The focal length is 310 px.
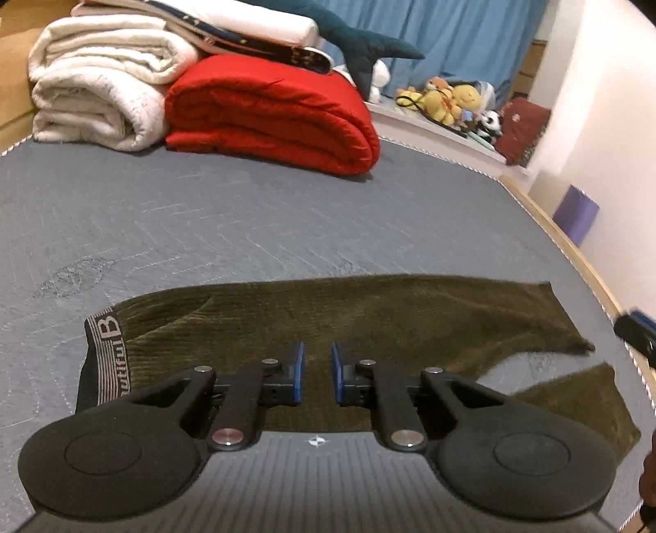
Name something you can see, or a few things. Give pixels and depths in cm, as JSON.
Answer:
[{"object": "grey mattress", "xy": [246, 221], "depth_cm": 58.5}, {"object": "striped waistband", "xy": [107, 349], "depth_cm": 28.5}, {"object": "red quilt", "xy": [274, 115], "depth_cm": 70.1}]

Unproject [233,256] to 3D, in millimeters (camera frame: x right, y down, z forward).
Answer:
(-145, -36, 503)

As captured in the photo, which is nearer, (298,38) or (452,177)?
(298,38)

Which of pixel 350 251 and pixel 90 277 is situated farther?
pixel 350 251

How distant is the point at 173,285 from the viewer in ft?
1.387

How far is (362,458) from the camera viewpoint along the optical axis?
5.6 cm

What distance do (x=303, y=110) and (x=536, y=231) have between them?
1007 mm

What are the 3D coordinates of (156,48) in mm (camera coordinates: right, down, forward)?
(-449, -628, 579)

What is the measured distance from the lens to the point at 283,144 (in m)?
0.779

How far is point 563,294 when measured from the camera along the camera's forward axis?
0.720 m

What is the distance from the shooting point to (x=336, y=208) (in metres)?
0.706

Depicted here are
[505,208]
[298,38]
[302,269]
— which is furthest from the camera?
[505,208]

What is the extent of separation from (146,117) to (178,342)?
64.9cm

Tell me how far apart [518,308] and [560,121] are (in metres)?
1.382

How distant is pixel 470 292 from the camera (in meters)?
0.564

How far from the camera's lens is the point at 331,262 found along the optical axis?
0.555 metres

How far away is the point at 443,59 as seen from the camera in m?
1.536

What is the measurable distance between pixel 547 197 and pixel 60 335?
2.039 m
